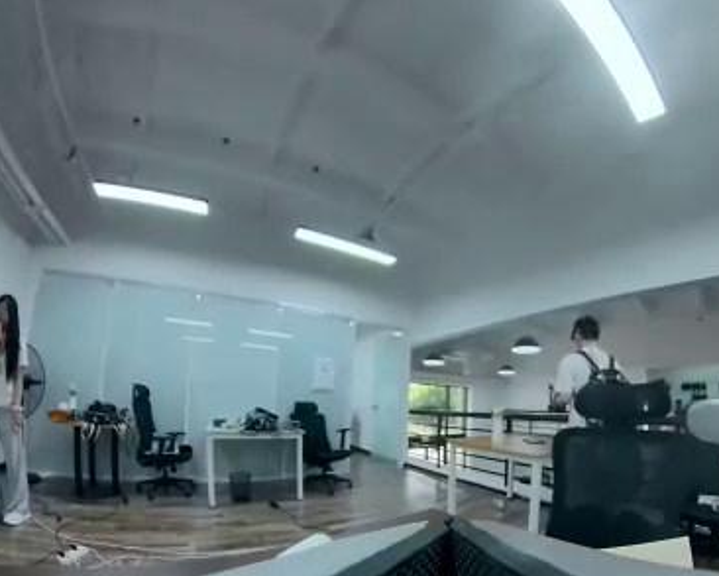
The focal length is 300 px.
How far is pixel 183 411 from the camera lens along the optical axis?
3.33 m

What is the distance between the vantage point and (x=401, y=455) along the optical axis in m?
4.19

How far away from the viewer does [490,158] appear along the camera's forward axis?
10.314 ft

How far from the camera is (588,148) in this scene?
2.55m

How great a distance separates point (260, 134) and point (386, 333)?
3.64m

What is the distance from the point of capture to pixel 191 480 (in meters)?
2.94

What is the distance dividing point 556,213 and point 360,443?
523.5 cm

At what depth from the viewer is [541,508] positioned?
1884mm

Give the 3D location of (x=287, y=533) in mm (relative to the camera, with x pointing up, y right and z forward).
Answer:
(-1824, -677, 1845)

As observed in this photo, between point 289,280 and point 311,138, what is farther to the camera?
point 289,280

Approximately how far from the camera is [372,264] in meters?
5.11

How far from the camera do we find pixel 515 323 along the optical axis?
3335 mm

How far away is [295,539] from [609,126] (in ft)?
14.97

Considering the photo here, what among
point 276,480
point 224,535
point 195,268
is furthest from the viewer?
point 195,268

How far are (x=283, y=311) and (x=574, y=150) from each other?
4.04 meters

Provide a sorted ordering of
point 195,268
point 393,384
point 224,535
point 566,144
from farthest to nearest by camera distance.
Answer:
1. point 393,384
2. point 195,268
3. point 566,144
4. point 224,535

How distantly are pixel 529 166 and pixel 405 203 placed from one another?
5.407 ft

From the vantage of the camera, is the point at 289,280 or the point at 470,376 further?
the point at 470,376

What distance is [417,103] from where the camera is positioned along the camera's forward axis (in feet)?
9.03

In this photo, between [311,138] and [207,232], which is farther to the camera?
[207,232]

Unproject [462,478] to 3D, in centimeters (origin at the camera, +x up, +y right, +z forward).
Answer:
(-242.6, 125.2, 312.1)

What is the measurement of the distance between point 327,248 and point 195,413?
2944 millimetres

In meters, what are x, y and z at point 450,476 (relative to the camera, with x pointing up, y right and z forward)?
(-1.630, 0.745, 2.150)
